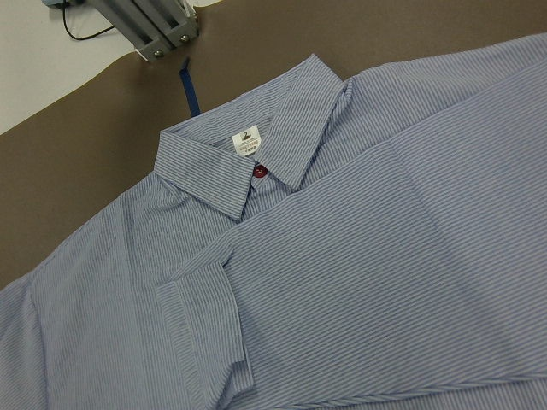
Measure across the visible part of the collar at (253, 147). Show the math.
Physical size ≈ 15.6 cm
Endpoints: (178, 186), (332, 108)
Apparent size = √((332 − 178)² + (186 − 108)²) = 173 px
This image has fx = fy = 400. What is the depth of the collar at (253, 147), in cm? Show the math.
Depth = focal length × physical size ÷ apparent size = 400 × 15.6 ÷ 173 = 36.1 cm
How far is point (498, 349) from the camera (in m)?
0.247
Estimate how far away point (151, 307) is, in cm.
35.0
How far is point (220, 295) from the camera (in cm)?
32.6
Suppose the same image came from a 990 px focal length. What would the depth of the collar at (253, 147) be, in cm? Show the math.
Depth = focal length × physical size ÷ apparent size = 990 × 15.6 ÷ 173 = 89.3 cm
